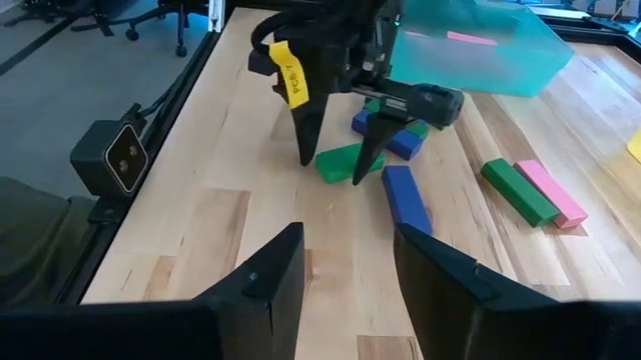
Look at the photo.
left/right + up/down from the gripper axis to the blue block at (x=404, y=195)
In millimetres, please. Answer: 58 millimetres right / 59 millimetres down
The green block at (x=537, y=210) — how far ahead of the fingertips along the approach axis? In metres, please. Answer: Approx. 0.167 metres
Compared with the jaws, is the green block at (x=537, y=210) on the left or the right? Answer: Right
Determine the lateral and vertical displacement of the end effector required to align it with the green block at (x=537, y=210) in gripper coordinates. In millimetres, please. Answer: 179 millimetres right / 72 millimetres down
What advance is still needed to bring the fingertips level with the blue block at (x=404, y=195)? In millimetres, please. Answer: Approx. 170 millimetres
